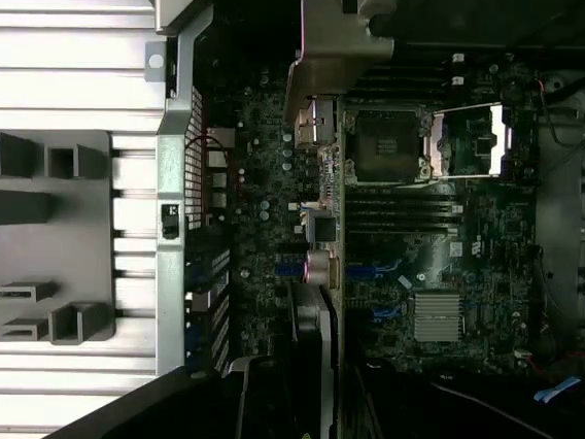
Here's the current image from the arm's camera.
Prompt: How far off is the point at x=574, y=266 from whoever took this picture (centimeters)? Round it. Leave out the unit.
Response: 40

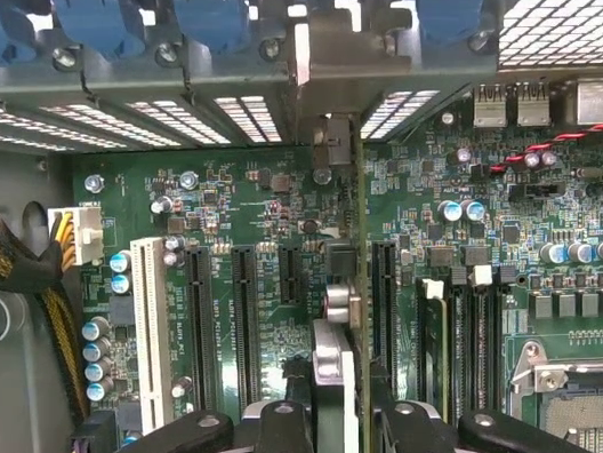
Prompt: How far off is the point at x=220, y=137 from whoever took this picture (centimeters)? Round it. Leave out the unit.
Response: 17

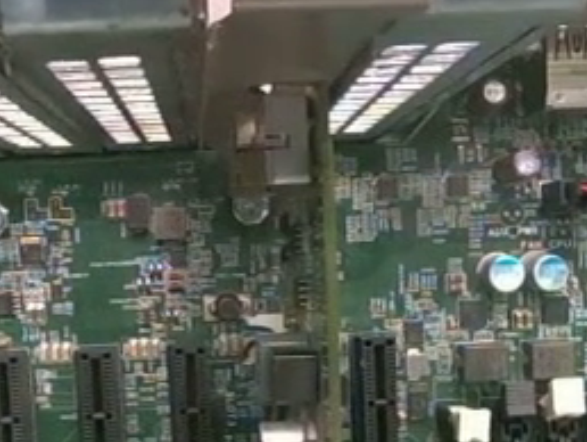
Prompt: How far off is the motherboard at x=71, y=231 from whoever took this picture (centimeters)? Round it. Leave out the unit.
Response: 20

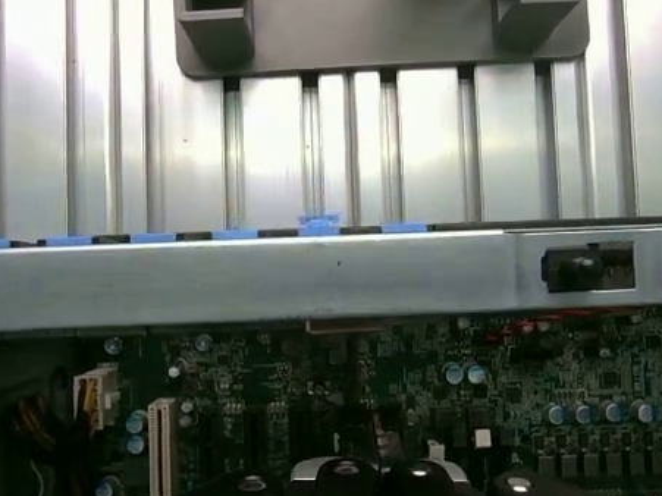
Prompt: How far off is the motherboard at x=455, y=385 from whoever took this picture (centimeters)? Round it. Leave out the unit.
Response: 27

